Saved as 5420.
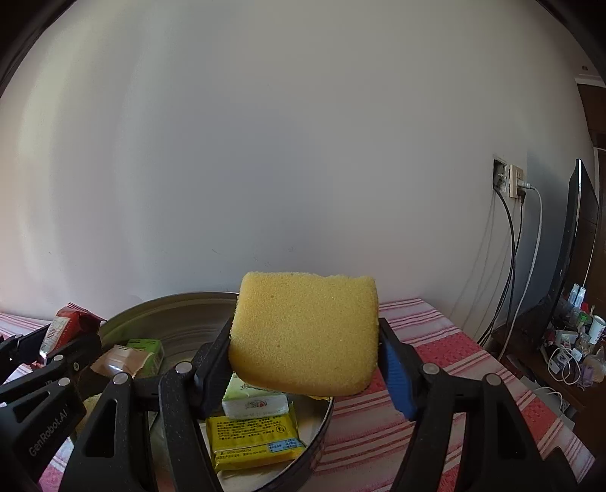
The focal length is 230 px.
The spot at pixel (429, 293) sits 17.1 inches from the camera.
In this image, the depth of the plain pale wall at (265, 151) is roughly 11.6 inches.
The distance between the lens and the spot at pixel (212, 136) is 10.8 inches.
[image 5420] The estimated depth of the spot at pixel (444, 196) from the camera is 14.5 inches.
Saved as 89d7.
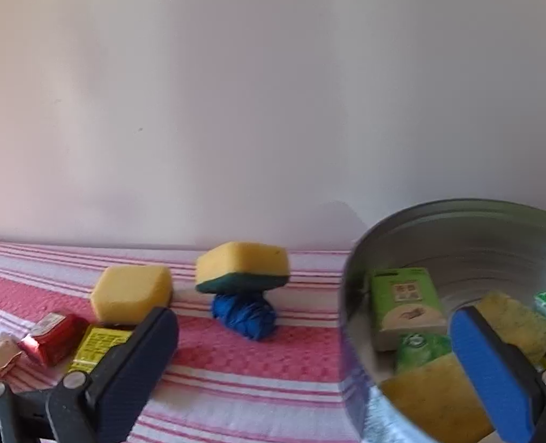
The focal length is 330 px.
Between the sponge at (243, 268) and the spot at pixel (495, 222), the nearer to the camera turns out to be the sponge at (243, 268).
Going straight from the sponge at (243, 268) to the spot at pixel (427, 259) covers 6.1 inches.
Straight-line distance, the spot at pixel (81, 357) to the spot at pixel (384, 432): 8.1 inches.
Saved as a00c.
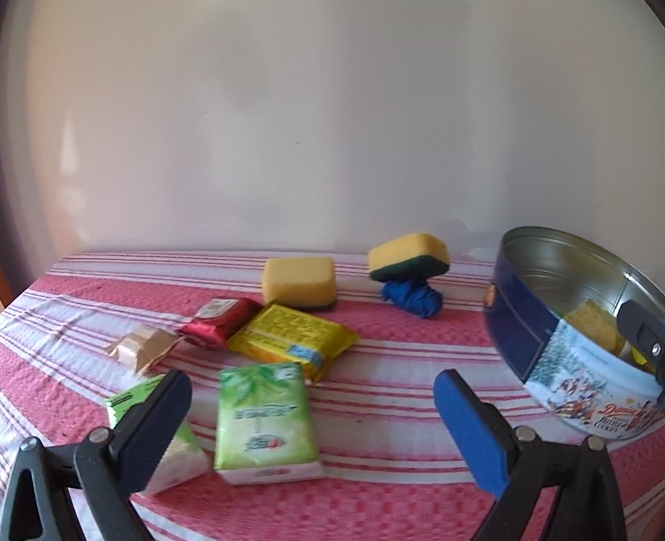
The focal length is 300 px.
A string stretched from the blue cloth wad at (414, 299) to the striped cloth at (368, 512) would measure 6.8 inches.
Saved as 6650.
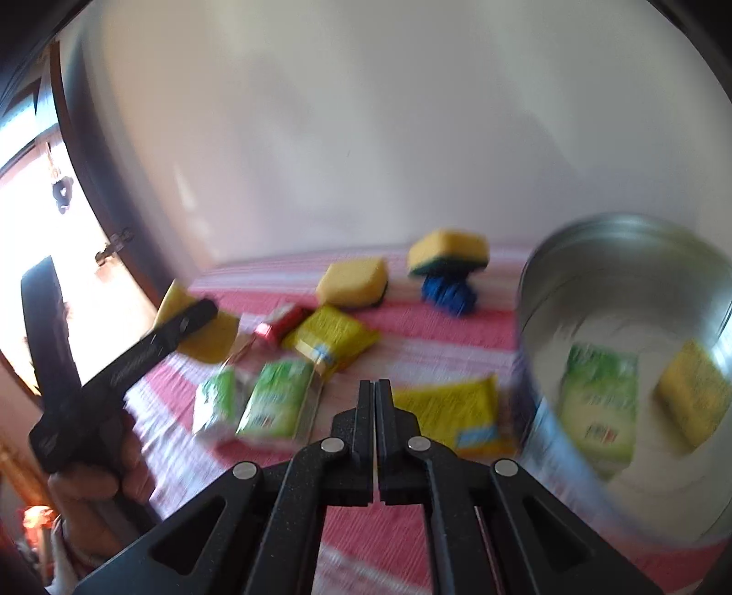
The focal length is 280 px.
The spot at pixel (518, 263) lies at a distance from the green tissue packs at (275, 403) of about 10.3 inches.
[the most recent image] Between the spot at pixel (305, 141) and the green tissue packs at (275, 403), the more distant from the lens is the spot at pixel (305, 141).
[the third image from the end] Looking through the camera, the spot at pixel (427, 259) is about 10.2 inches away.
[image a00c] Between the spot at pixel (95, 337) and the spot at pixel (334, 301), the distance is 9.4 inches.
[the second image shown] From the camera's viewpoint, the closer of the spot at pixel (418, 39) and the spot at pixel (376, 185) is the spot at pixel (418, 39).
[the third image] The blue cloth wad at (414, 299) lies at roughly 9.6 inches from the camera.
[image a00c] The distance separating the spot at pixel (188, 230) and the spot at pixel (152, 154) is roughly 4.8 inches.
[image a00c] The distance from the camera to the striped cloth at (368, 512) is 4.4 inches.
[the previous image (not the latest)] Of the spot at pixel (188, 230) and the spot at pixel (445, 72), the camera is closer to the spot at pixel (445, 72).
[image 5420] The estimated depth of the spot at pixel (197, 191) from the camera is 11.7 inches.
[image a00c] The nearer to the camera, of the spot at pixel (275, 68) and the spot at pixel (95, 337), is the spot at pixel (95, 337).
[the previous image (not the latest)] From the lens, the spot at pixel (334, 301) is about 10.3 inches away.
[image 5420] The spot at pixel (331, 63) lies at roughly 10.2 inches from the camera.
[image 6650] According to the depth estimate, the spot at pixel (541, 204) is 9.2 inches from the camera.
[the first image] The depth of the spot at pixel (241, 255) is 13.3 inches.
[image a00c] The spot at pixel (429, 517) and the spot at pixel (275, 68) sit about 15.8 inches from each other.
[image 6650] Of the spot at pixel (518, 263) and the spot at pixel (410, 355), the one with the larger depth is the spot at pixel (518, 263).
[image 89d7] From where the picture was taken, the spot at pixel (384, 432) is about 4.7 inches away.
